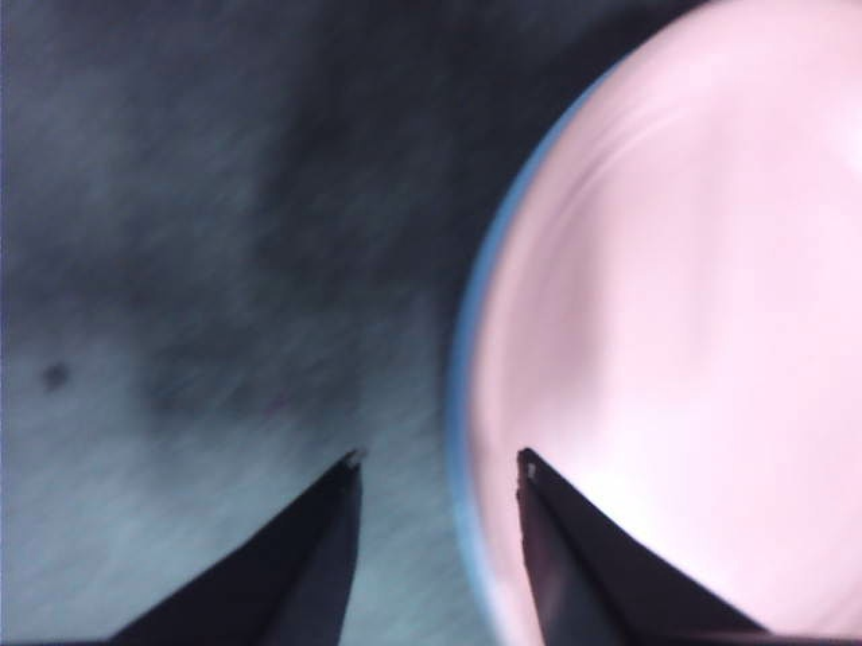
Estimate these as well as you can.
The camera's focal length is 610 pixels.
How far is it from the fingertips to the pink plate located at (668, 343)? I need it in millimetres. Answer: 68
